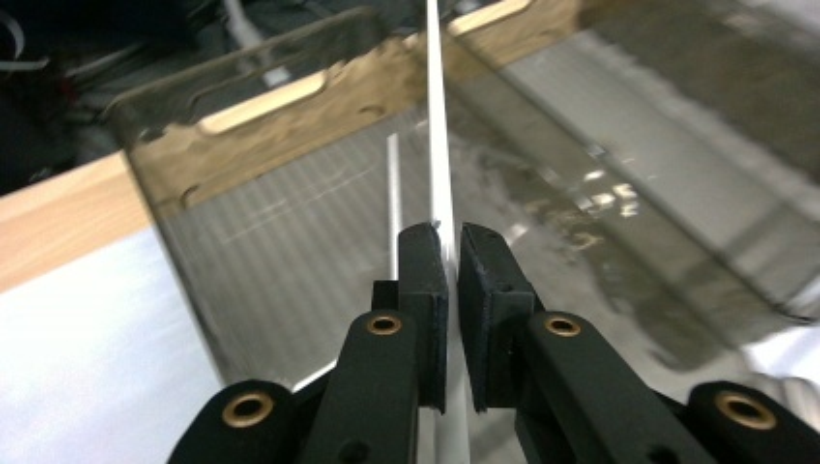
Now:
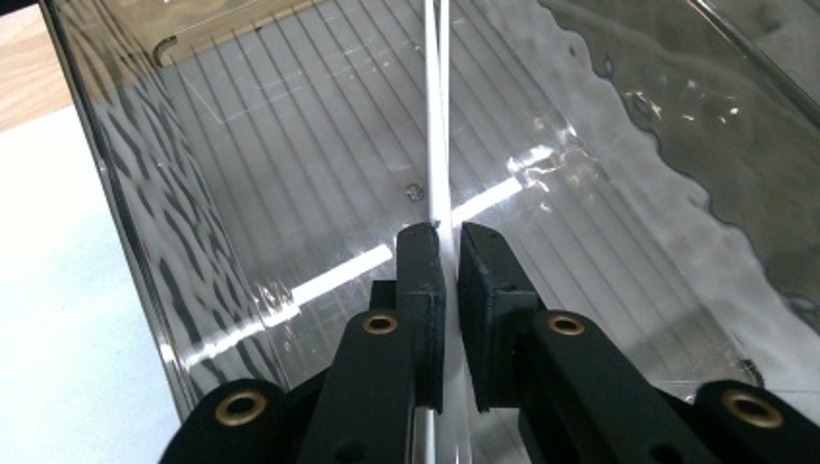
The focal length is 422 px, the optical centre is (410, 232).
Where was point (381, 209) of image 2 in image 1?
[356, 300]
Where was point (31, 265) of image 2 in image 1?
[84, 365]
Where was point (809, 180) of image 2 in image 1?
[629, 256]
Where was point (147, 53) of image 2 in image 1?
[177, 198]
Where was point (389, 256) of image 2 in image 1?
hidden
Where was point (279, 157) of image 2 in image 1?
[277, 267]
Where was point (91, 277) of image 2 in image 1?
[132, 370]
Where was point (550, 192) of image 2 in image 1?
hidden
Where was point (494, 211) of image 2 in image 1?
hidden
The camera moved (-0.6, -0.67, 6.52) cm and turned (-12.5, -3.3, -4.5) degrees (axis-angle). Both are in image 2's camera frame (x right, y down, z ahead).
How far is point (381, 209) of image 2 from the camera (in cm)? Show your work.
Same point in image 1: (356, 300)
Lens distortion: small
Corrected for the turn = (356, 300) rotated by (12.5, 3.3, 4.5) degrees = (380, 204)
Shift in y = 204 - 209 = -5 px, too small to triangulate
Depth by eye ≈ 17.2 cm
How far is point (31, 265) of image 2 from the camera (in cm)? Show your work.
Same point in image 1: (84, 365)
Lens distortion: small
Corrected for the turn = (84, 365) rotated by (12.5, 3.3, 4.5) degrees = (127, 243)
Shift in x = 127 - 31 = 96 px
Pixels from centre = 127 - 410 = -283 px
Depth = (focal length · move right - pixels from centre · move ahead) / shift = (422 · (-0.6) - (-283) · 6.52) / 96 = (-253.2 - (-1845.16)) / 96 = 1591.96 / 96 = 16.6 cm
